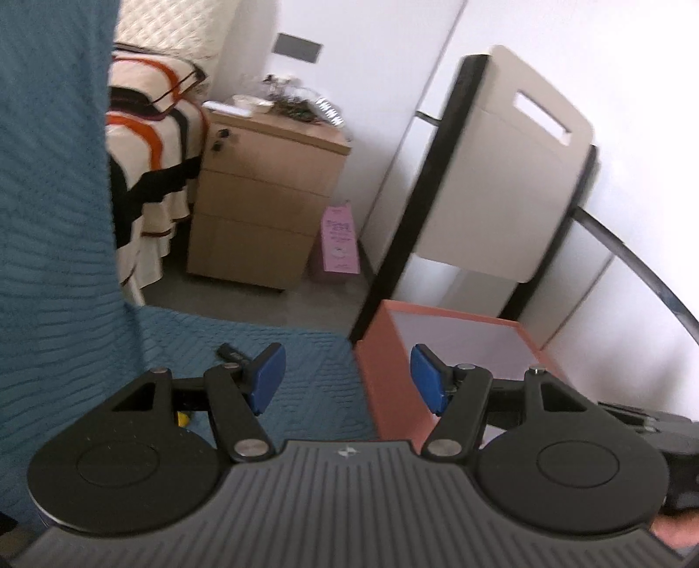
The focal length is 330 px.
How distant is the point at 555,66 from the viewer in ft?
1.928

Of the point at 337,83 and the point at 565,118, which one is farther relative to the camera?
the point at 337,83

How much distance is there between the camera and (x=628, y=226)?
16.85 inches

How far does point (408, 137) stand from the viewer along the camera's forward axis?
1.325m

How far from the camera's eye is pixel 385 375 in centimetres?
42.2

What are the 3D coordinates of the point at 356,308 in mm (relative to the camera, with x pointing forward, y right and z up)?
(1327, 26, -140)

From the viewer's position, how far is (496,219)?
1.587 feet

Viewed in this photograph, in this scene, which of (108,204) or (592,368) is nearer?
(108,204)

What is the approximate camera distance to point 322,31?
3.332 ft

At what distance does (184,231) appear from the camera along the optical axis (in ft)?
3.574

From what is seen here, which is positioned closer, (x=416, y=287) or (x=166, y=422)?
(x=166, y=422)

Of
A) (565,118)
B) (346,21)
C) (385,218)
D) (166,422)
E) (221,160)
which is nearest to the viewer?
(166,422)

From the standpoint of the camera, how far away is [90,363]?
0.286m

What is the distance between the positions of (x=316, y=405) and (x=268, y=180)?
703mm

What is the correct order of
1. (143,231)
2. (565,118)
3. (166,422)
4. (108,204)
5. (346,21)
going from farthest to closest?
(346,21) → (143,231) → (565,118) → (108,204) → (166,422)

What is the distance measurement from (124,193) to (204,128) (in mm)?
575

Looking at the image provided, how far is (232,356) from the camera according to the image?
0.420 m

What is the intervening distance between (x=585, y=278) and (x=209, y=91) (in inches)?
50.63

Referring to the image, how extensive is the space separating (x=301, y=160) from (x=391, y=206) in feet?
1.907

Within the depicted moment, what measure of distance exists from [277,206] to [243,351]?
0.621 meters

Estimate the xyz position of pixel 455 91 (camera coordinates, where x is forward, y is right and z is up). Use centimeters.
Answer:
(37.5, 14.2, 24.5)

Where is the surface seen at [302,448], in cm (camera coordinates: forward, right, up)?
(6.0, -1.0, -3.6)

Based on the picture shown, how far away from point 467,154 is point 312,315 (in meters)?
0.901
